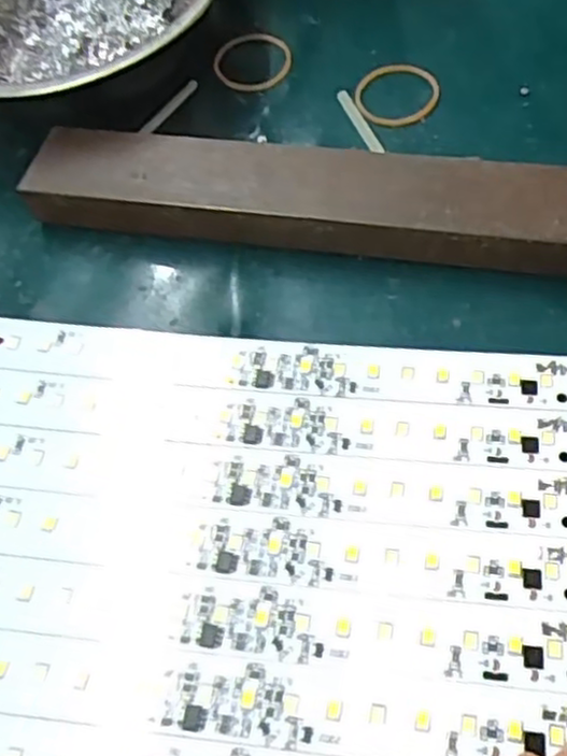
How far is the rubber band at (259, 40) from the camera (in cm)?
31.8
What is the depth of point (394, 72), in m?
0.30
